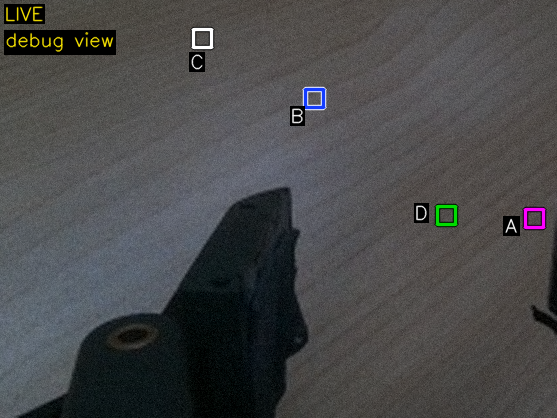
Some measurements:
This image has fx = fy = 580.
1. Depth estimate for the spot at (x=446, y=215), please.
Around 16.3 centimeters.
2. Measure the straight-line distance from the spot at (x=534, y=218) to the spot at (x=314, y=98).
The distance is about 7.5 centimeters.
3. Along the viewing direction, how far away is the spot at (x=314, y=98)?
16.9 centimeters, roughly.
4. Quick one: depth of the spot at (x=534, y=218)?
Somewhere near 16.8 centimeters.
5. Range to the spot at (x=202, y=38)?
Around 16.9 centimeters.
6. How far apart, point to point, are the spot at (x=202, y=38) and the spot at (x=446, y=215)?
It's about 8.5 centimeters.
